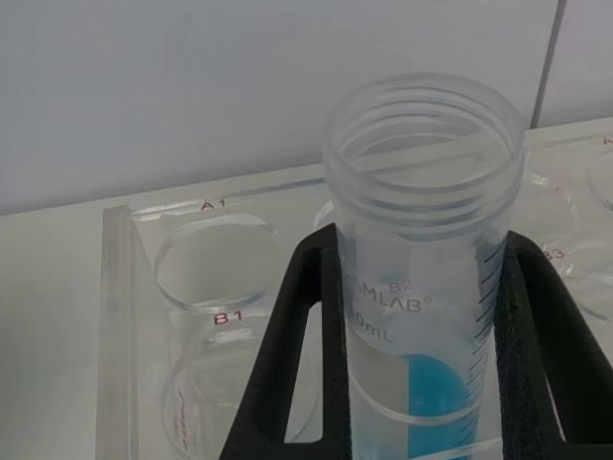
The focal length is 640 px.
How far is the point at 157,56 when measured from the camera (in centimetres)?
25.2

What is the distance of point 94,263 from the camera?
0.281 metres

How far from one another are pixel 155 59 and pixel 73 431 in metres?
0.139

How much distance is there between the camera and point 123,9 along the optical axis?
0.779 feet

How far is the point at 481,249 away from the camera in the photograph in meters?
0.108

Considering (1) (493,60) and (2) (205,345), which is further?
(1) (493,60)

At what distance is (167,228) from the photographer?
0.279 metres

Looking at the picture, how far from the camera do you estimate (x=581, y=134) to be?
309mm

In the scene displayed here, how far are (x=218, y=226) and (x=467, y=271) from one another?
7.18 inches

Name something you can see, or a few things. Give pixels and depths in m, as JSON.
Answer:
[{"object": "blue-pigment tube", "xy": [421, 310], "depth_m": 0.114}]

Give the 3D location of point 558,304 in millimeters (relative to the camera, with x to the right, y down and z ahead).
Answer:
(42, 12, 102)

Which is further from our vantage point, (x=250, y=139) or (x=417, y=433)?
(x=250, y=139)

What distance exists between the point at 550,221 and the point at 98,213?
199 mm

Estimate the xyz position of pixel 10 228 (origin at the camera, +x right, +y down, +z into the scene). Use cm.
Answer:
(-12.9, 0.0, 29.1)

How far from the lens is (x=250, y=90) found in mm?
272

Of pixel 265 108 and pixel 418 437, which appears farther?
pixel 265 108

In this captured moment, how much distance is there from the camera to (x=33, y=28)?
236mm
